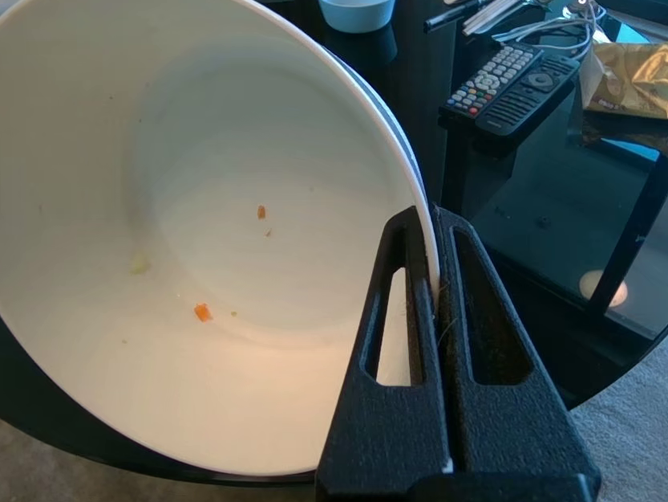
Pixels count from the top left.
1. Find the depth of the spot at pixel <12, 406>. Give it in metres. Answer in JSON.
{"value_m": 0.415}
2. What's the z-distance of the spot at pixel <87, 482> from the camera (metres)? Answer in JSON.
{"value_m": 0.800}
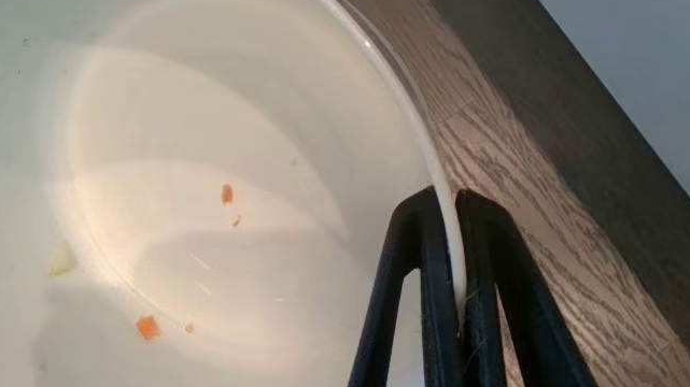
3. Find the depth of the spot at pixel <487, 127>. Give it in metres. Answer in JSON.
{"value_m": 0.709}
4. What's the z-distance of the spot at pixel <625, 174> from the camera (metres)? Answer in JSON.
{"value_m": 0.681}
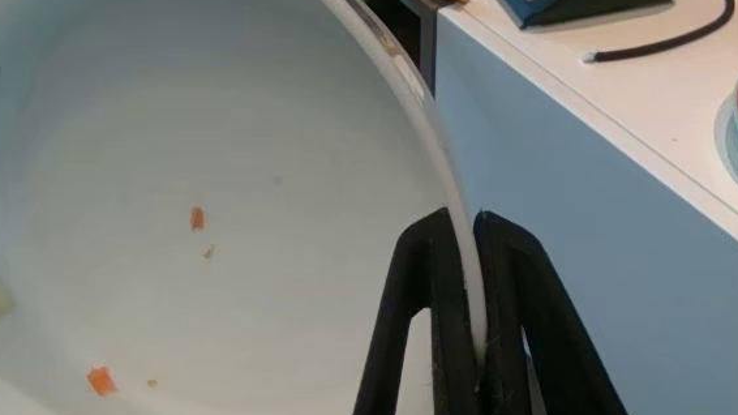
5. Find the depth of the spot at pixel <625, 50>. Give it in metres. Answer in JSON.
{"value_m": 0.656}
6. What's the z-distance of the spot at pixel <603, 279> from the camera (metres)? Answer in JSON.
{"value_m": 0.661}
